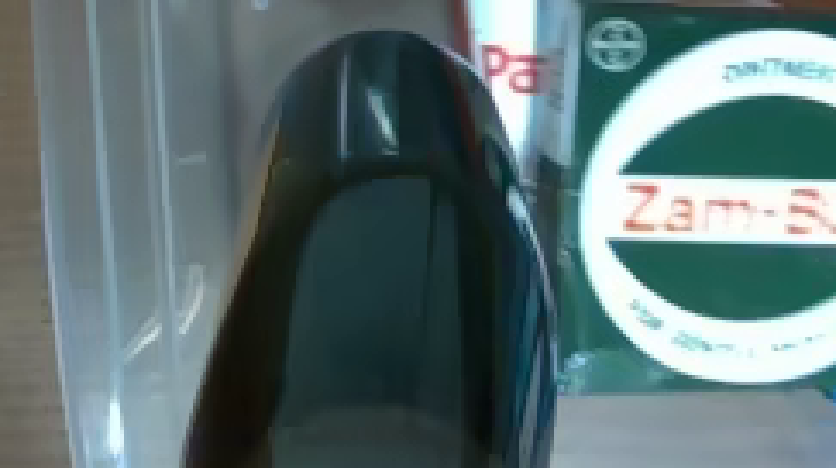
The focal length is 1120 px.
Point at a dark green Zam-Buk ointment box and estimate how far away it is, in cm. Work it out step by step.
Pixel: (748, 132)
Edges: (738, 383), (759, 11)
Span in the image = √((759 - 738)² + (383 - 11)²) = 373 px
True span ≈ 5.8 cm
Distance from the camera = focal length · true span / span in the image = 1120 · 5.8 / 373 = 17.4 cm
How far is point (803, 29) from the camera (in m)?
0.163
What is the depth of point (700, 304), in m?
0.173
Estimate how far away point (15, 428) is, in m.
0.253
